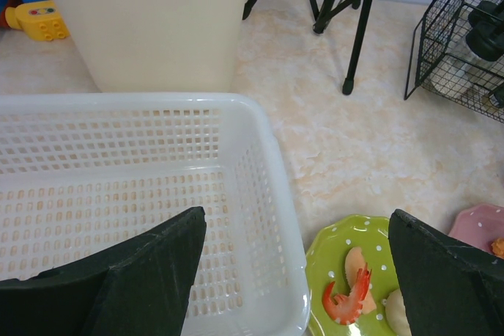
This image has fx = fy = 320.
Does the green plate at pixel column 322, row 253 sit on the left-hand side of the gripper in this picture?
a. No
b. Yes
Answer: a
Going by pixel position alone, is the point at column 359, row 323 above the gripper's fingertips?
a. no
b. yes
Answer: a
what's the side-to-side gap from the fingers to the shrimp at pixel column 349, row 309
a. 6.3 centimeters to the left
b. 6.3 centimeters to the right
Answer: b
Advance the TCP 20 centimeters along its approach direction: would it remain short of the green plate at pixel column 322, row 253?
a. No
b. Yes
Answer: a
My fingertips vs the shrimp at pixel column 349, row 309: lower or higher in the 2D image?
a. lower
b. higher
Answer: b
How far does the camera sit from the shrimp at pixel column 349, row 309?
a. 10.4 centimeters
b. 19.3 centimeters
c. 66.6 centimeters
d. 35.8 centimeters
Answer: d
